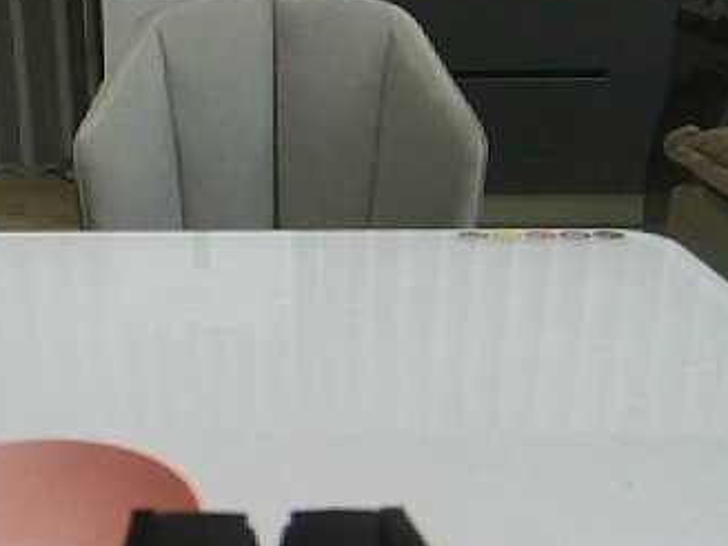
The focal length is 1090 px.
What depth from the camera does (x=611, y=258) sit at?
876 mm

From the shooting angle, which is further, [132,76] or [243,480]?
[132,76]

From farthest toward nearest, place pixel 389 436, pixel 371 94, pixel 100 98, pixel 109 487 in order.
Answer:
1. pixel 371 94
2. pixel 100 98
3. pixel 389 436
4. pixel 109 487

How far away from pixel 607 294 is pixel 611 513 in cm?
30.1

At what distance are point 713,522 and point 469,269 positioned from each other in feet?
1.15

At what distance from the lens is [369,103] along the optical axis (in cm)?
134.5

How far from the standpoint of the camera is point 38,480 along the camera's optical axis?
1.421ft

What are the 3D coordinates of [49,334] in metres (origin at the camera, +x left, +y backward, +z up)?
(0.202, -0.689, -0.039)

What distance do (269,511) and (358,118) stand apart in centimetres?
89.6

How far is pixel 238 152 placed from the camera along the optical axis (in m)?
1.35

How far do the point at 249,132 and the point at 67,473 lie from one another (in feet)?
3.15

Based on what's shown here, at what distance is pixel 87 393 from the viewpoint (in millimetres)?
610

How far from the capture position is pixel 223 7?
134.3cm

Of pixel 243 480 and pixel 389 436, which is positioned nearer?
pixel 243 480

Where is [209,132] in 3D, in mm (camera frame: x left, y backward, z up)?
(189, -1334, 173)

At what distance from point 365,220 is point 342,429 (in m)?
0.78

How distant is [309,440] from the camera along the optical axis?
570mm

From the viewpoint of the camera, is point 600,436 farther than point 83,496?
Yes

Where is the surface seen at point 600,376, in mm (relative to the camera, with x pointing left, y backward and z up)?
(-139, -666, -61)

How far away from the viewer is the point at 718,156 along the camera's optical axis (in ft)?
5.55

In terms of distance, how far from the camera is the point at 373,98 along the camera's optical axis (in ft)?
4.41

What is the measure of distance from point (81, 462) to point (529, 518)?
0.21 meters

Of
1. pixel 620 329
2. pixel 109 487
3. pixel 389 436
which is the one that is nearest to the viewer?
pixel 109 487
